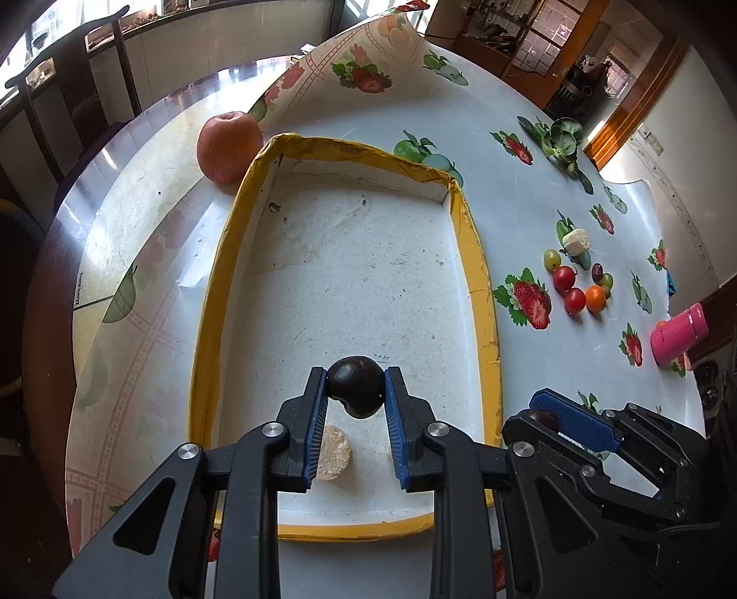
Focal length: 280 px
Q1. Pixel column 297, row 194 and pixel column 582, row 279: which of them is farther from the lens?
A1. Pixel column 582, row 279.

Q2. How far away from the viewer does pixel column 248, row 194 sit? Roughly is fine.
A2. That's 19 cm.

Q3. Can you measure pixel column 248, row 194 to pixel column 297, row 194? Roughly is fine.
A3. They're about 7 cm apart.

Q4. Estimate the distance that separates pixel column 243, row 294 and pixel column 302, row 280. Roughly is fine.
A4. My estimate is 5 cm.

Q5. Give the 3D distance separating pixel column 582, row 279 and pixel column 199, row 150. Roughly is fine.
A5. approx 49 cm

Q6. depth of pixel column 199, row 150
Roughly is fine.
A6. It's roughly 21 cm from the lens.

